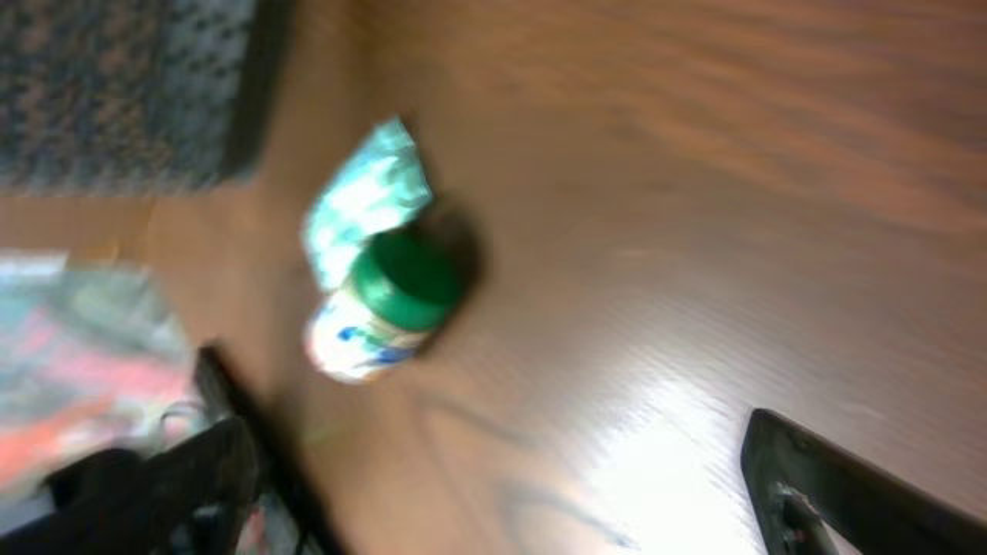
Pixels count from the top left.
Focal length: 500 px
> In this wrist-cam shot, is the green-lidded jar on the left or the right side of the fingers?
With the gripper as reference, the green-lidded jar sits to the left.
> Determine if the end effector, advanced 78 millimeters along its pointing direction, would still be short of the green-lidded jar.
Yes
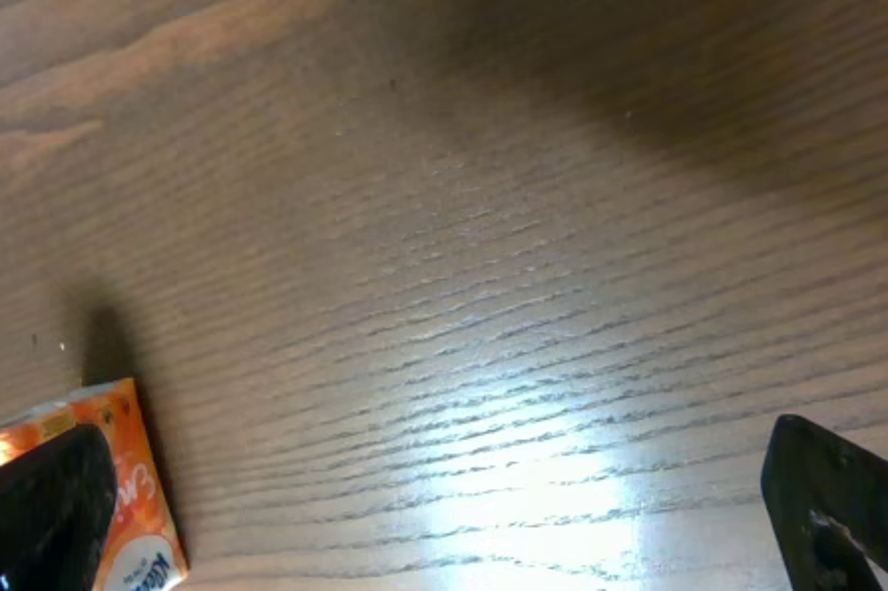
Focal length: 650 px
> In this wrist-cam shot, is the orange packet on the left or the right side of the fingers?
With the gripper as reference, the orange packet sits to the left.
> Determine if the end effector, advanced 40 millimeters along its pointing direction, would still be short of the orange packet.
Yes
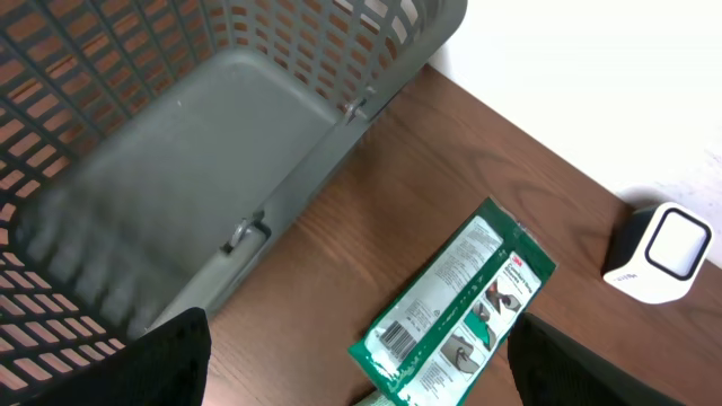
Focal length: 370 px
> In this wrist-cam shot, is the green packet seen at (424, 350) on the left or the right side of the fingers?
With the gripper as reference, the green packet sits to the right.
> Determine if the end effector, advanced 540 millimeters along its pointing direction, would still be short of the green packet.
No
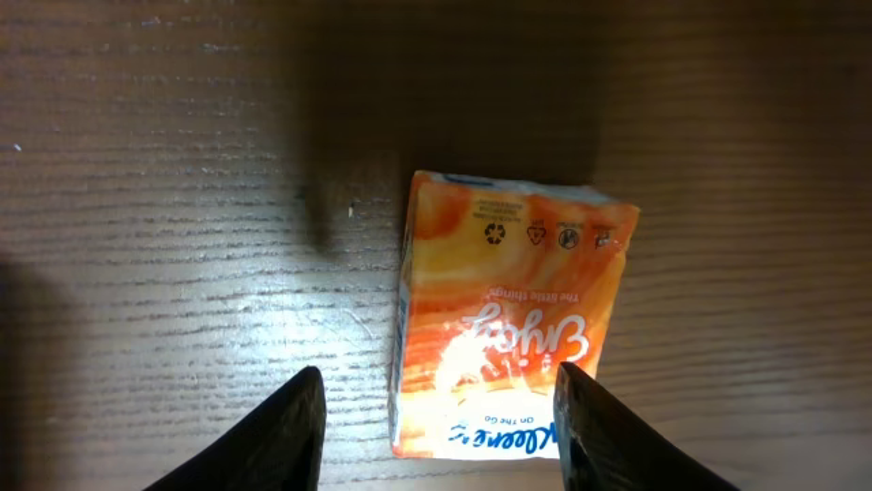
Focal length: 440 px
> In this wrist-cam shot, is the orange packet on the left or the right side of the fingers?
With the gripper as reference, the orange packet sits to the right.
> Determine if the end effector, advanced 40 millimeters along its pointing direction, would still be short of the orange packet.
No
